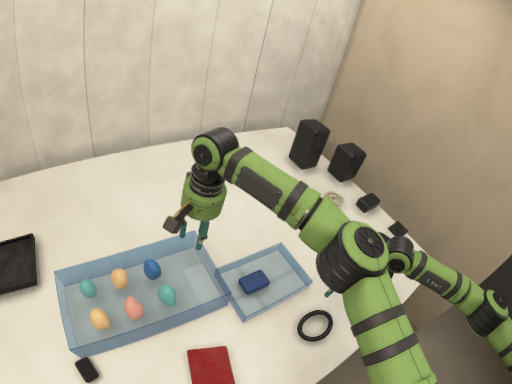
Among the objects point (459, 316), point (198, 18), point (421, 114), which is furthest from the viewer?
point (459, 316)

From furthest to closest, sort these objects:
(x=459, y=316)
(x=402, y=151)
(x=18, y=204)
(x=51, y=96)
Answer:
(x=459, y=316), (x=402, y=151), (x=51, y=96), (x=18, y=204)

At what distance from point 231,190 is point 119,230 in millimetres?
493

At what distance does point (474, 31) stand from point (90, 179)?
6.614 ft

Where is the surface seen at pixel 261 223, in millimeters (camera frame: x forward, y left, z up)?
(1023, -21, -122)

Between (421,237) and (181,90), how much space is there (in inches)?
65.57

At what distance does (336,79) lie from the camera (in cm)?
175.3

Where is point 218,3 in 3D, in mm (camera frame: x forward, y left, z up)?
(1003, 173, 868)

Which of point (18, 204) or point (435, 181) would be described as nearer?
point (18, 204)

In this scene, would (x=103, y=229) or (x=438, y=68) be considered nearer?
(x=103, y=229)

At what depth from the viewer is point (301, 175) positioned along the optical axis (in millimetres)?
1327

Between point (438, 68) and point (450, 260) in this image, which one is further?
point (450, 260)

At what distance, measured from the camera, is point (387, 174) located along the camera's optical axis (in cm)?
160.8

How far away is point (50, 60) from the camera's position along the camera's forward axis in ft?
2.480

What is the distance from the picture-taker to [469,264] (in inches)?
47.05

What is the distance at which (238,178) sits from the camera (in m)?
0.409

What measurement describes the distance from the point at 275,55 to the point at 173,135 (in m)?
0.730

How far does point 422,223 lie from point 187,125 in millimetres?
1537

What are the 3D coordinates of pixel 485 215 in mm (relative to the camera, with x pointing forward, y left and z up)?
(1083, -1272, -130)

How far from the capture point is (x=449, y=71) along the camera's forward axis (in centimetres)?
107.8

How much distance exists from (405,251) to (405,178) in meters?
1.238

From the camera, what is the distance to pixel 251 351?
0.644 meters

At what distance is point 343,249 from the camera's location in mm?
326
